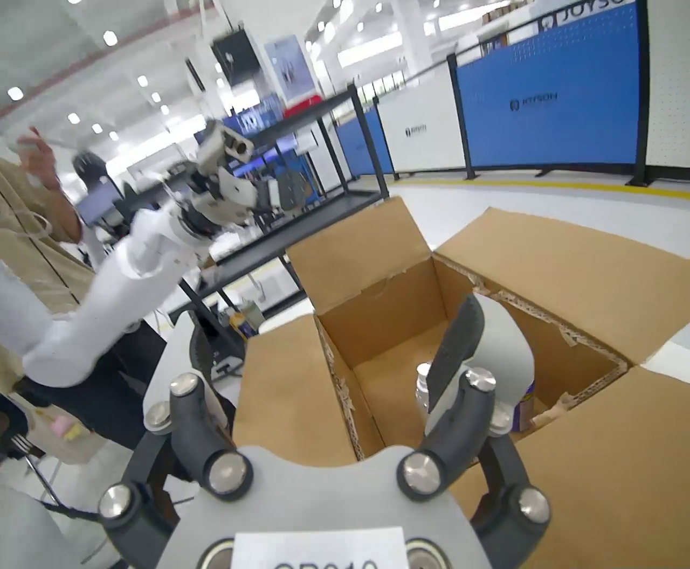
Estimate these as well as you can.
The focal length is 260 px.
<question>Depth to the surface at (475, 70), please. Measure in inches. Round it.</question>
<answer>roughly 81 inches</answer>
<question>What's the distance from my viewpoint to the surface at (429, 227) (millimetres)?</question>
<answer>roughly 2194 millimetres</answer>
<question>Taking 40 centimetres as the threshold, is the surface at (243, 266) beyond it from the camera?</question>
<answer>yes</answer>
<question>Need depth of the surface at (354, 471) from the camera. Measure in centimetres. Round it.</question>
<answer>roughly 6 centimetres</answer>
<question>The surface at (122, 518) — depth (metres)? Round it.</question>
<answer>roughly 0.06 metres</answer>
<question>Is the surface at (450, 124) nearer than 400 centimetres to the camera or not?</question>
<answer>yes</answer>
